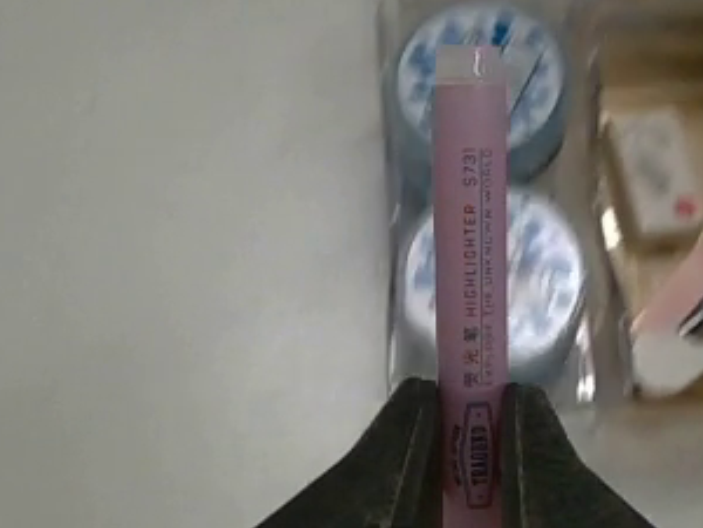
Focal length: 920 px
3D distance between the point at <113, 336> and the point at <80, 59> (millimetres): 124
3D distance between the point at <193, 296> and the point at <542, 247> (millimetres): 150
3D distance between the point at <345, 130> and the point at <549, 252> (millimetres): 135
sensor-to-point at <542, 247> distance (millimetres): 293
the point at <113, 336> z-depth (millimetres): 374
